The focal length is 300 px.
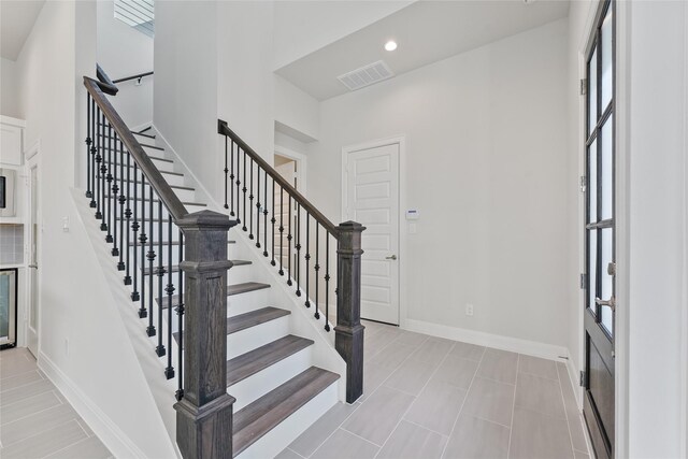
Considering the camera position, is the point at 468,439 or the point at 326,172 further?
the point at 326,172

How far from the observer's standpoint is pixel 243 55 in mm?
3305

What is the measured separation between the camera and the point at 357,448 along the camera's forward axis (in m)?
1.70

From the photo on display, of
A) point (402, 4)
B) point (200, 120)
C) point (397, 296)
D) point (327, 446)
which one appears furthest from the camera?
point (397, 296)

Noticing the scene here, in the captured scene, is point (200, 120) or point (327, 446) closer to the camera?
point (327, 446)

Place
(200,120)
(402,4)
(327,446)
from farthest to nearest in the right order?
1. (200,120)
2. (402,4)
3. (327,446)

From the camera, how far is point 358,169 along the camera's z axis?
4.15m

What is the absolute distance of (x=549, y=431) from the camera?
1.85m

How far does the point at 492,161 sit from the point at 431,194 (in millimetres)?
722

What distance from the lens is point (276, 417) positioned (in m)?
1.69

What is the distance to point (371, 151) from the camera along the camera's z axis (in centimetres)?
403

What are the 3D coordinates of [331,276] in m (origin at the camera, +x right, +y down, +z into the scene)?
(-0.18, 0.69, 4.41)

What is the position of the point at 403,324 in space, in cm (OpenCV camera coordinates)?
(73, 116, 374)

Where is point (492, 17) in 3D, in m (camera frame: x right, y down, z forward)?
(1.37, -1.94, 2.79)

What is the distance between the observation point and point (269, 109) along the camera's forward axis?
3.55 metres

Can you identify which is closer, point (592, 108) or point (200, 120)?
point (592, 108)

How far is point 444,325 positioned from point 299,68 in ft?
11.4

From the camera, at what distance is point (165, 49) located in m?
3.55

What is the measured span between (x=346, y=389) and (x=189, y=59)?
3554 mm

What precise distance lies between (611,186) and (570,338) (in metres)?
1.77

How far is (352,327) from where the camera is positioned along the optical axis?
2.17 m

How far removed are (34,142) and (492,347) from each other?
497 centimetres

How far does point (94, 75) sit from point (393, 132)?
2968 millimetres
